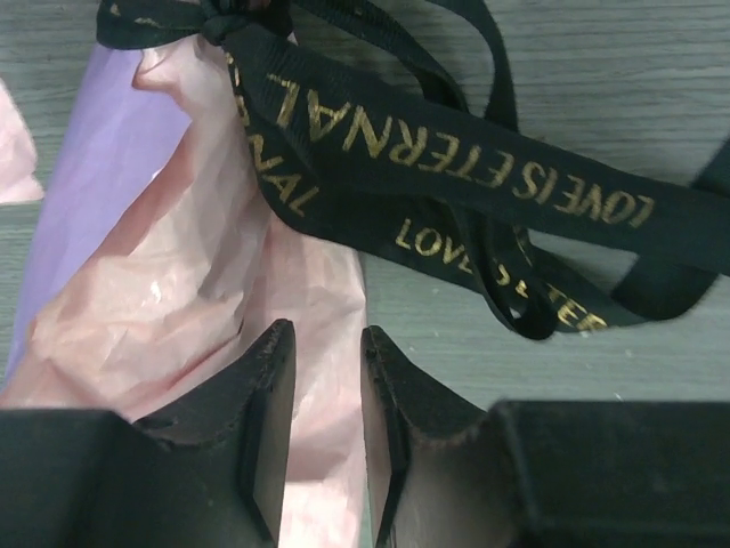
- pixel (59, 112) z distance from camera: 6.3 inches
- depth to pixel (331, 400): 7.1 inches
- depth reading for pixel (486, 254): 6.6 inches
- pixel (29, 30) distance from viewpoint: 5.8 inches
